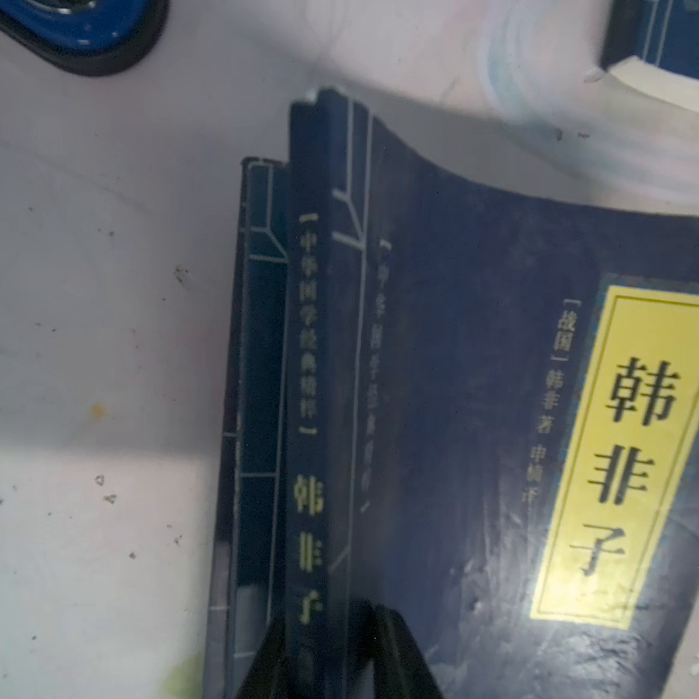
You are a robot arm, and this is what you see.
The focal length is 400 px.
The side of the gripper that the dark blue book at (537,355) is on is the right.
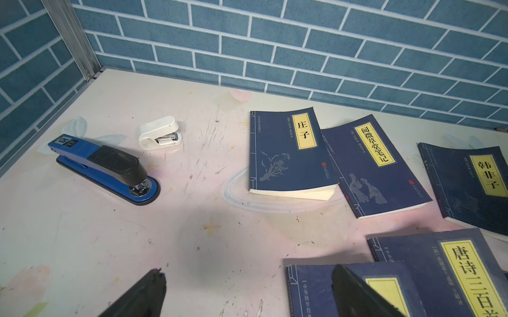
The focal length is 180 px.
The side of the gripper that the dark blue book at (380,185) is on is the right.
